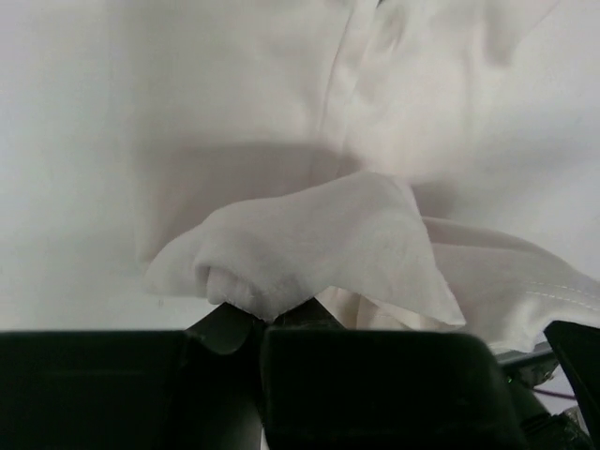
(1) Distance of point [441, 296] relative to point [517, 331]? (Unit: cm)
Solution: It's about 4.1 centimeters.
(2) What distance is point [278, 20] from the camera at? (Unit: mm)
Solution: Somewhere near 182 millimeters.
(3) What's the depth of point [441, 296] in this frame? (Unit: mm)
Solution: I'd say 132 millimeters.
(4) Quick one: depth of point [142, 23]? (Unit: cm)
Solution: I'd say 16.7 centimeters.
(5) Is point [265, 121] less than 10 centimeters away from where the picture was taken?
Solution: no
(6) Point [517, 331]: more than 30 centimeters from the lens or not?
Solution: no
